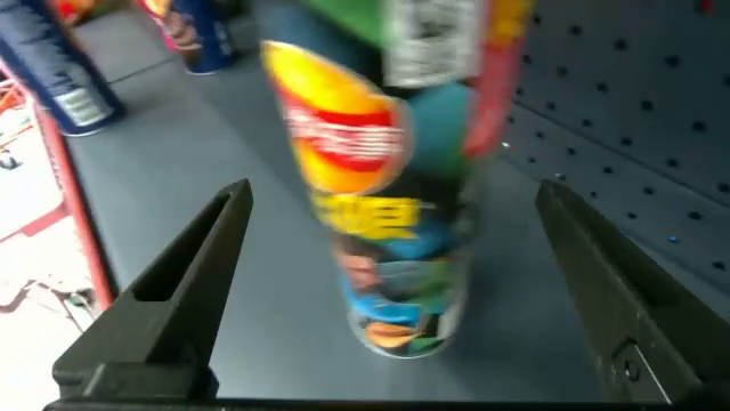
I'd like to know which is nearer the camera: the spot at pixel (600, 292) or the spot at pixel (560, 170).
the spot at pixel (600, 292)

I'd like to know which is nearer the camera: the spot at pixel (240, 332) or the spot at pixel (115, 191).
the spot at pixel (240, 332)

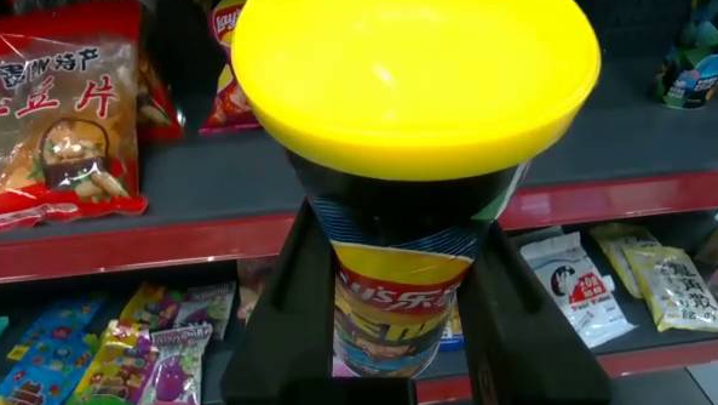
I'd like to know which is nearer the camera: the spot at pixel (379, 207) or the spot at pixel (29, 87).
the spot at pixel (379, 207)

I'd like to know which is nearer the camera: the spot at pixel (706, 273) or the spot at pixel (645, 392).
the spot at pixel (706, 273)

